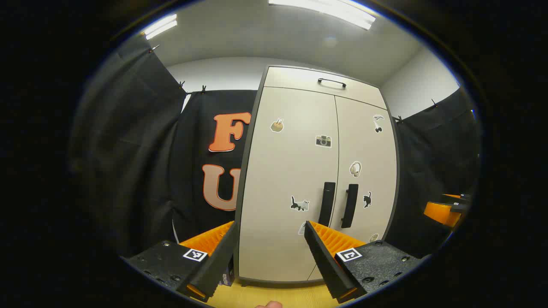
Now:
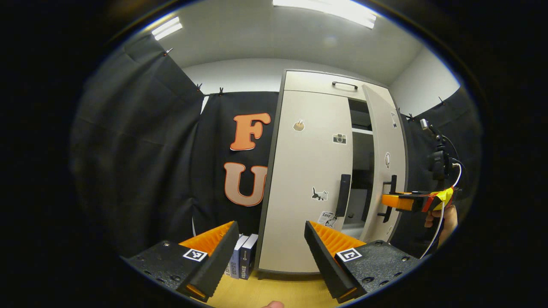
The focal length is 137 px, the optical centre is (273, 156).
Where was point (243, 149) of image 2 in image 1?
[222, 150]
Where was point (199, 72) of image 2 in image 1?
[183, 69]
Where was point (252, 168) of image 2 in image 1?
[231, 171]
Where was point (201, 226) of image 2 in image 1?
[182, 229]
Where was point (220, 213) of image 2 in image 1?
[200, 216]
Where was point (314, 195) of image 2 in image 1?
[293, 204]
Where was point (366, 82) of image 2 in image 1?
[356, 81]
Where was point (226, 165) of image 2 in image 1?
[204, 167]
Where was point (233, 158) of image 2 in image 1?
[212, 160]
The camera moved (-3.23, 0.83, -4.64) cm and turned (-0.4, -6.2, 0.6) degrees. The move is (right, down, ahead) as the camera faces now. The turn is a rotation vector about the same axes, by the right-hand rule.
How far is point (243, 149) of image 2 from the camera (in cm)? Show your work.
Same point in image 1: (222, 150)
Lens distortion: small
With the camera's turn undone = (222, 150) rotated by (0.4, 6.2, -0.6) degrees = (238, 150)
Disparity in x = 238 - 243 = -5 px, too small to triangulate
Depth ≈ 91.7 cm
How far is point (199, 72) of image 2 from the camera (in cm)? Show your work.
Same point in image 1: (183, 69)
Lens distortion: too large to triangulate
Depth ≈ 157.6 cm
